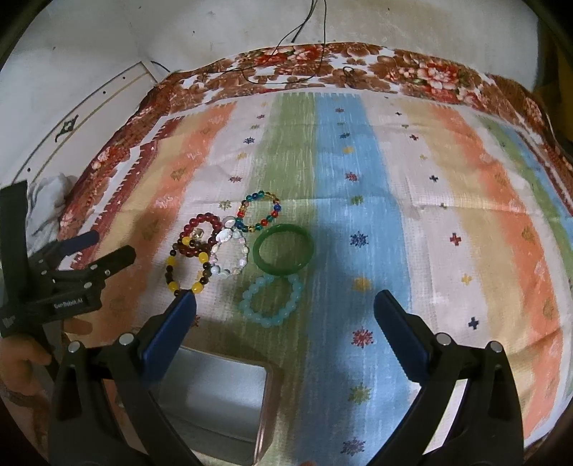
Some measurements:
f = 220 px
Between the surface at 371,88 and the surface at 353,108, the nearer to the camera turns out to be the surface at 353,108.
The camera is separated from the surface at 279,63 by 0.678 m.
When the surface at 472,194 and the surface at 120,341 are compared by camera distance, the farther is the surface at 472,194.
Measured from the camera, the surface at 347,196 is 0.301 m away.
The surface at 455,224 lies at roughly 0.246 m from the camera.
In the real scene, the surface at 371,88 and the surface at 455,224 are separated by 0.501 m, point to point.
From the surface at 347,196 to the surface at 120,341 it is 0.299 m.
